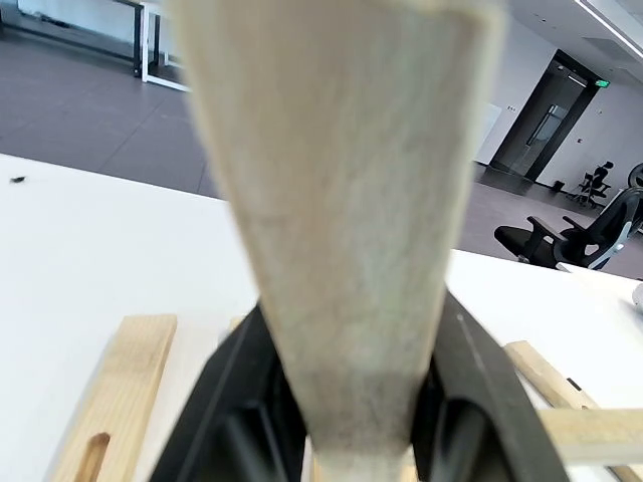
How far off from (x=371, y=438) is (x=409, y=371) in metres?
0.020

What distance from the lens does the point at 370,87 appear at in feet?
0.121

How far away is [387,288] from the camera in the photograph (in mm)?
50

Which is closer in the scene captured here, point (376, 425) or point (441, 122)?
point (441, 122)

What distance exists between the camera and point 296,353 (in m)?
0.054

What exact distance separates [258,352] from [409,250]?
0.034 meters

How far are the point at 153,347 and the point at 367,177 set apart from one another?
252mm

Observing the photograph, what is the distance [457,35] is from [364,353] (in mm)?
47

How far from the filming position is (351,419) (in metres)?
0.061

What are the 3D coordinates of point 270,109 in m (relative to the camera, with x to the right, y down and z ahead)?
(-0.008, -0.018, 0.038)

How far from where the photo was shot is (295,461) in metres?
0.062

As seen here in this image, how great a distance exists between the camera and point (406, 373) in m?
0.055

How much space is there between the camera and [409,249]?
47mm

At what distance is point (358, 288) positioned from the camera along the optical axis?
5.0 cm

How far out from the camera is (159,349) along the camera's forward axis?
0.232 m

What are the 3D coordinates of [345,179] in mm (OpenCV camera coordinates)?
(2, -11, 42)

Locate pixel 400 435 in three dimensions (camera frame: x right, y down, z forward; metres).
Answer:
(0.014, 0.037, 0.063)
